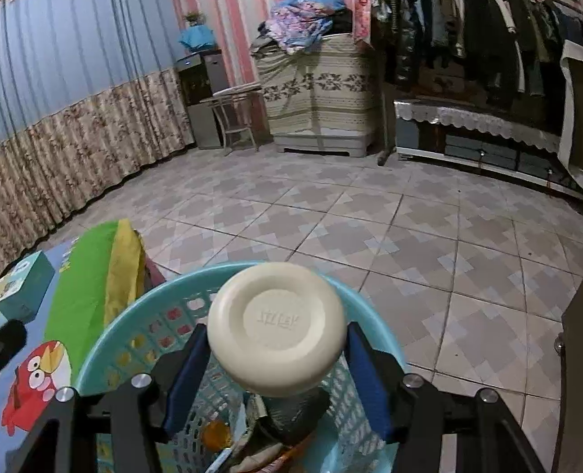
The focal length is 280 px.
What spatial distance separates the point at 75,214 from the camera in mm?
1989

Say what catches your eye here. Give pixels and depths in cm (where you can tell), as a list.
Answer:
- clothes rack (477,27)
- covered cabinet (316,95): 169.0 cm
- cream-white round container (275,328): 10.5 cm
- teal carton (23,288)
- light blue mesh basket (185,281)

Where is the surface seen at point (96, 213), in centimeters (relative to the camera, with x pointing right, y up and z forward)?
(-159.8, 21.7, 186.4)

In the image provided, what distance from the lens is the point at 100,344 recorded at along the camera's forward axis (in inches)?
7.12

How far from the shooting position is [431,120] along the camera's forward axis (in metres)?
1.47

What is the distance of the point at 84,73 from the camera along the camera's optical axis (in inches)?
63.88

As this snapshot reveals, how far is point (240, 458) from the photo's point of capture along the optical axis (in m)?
0.22

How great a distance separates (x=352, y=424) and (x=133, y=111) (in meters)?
2.89

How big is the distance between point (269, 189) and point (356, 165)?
59.3 cm

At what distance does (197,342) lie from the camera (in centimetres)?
9.3

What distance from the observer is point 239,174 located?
6.170ft

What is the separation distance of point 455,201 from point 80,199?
283.7 cm

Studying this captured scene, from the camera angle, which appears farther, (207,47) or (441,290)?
(207,47)

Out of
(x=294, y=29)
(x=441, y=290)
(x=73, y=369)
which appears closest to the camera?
(x=73, y=369)

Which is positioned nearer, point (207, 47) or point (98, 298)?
point (98, 298)

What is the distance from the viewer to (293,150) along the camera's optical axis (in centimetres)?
215.9

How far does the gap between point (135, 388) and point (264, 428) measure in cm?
24.4

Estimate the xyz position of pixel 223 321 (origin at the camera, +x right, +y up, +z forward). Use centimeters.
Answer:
(-2.6, -3.3, 10.2)
